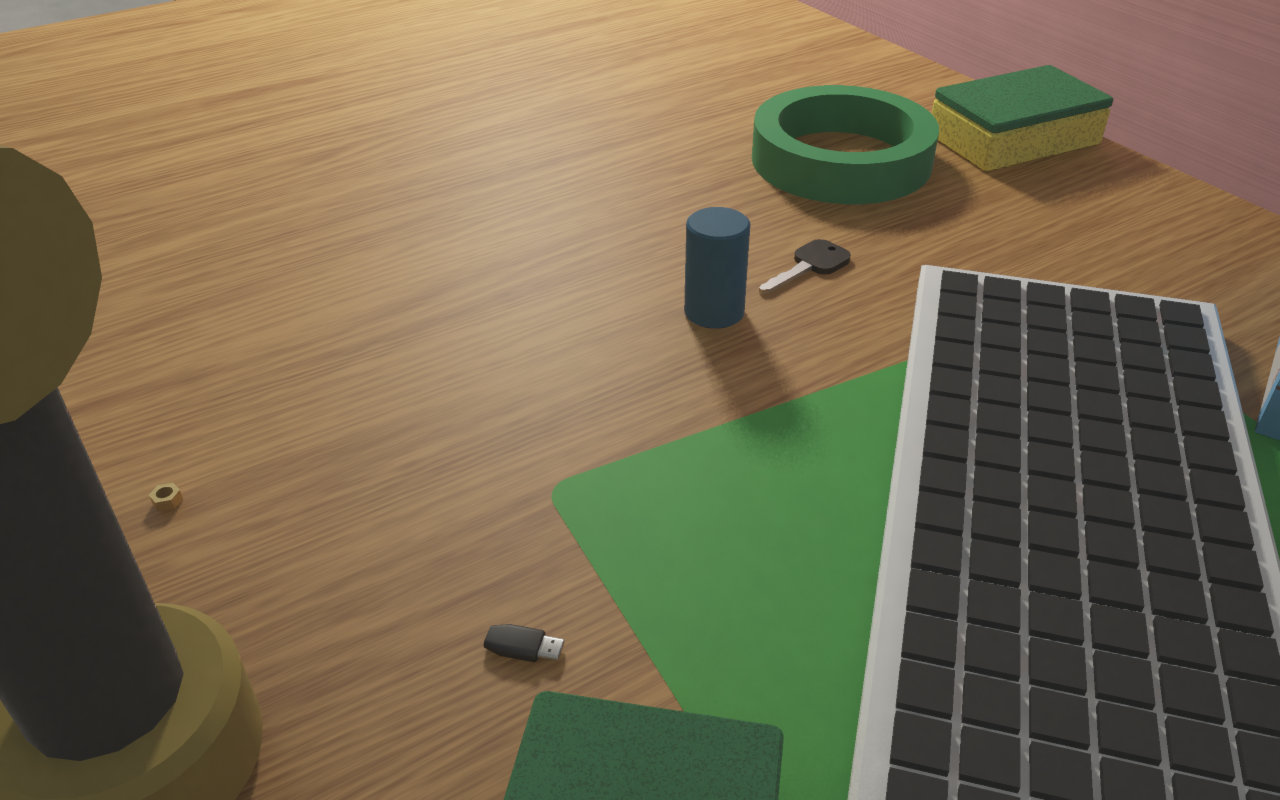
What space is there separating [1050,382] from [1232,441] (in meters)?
0.069

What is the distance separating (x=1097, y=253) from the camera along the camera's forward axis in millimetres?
537

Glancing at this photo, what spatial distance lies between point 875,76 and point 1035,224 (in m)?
0.203

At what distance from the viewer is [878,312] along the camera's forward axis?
498mm

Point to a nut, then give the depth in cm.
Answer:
(166, 497), 39.8 cm

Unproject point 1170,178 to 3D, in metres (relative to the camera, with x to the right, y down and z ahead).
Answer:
(0.298, -0.124, 0.599)

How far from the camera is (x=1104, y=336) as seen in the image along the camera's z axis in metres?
0.455

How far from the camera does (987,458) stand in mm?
395

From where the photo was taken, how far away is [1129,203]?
57.7cm

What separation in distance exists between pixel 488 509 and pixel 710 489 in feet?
0.276

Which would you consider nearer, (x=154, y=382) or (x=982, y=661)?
(x=982, y=661)

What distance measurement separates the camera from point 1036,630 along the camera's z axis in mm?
333

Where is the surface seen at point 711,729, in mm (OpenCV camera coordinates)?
(19, 89, 288)

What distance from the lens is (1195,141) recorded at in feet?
2.603

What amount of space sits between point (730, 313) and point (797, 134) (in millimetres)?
205

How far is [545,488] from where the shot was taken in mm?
408

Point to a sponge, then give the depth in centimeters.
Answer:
[1020,116], 59.3 centimeters

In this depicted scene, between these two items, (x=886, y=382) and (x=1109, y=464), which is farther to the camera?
(x=886, y=382)
